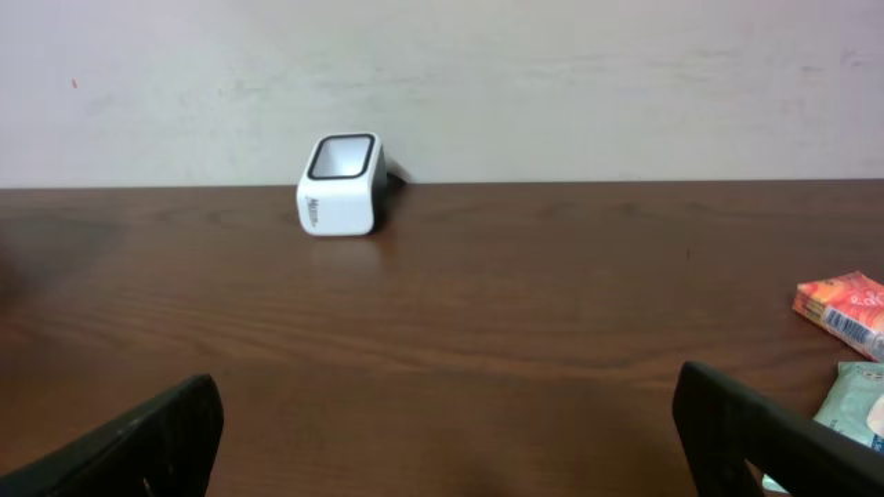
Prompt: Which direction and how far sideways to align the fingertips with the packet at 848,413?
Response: Best guess: 0.233 m to the right.

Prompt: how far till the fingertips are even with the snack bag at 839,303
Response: It's 0.211 m.

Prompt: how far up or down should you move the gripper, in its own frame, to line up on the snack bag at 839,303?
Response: Move 0.102 m down.

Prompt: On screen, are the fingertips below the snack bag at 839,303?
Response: Yes.

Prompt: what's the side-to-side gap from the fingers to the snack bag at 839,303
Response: 0.294 m to the right, approximately.

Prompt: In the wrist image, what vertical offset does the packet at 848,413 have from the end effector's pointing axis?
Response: Shift 0.121 m down to line up.

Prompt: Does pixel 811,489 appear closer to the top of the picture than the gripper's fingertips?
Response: No.

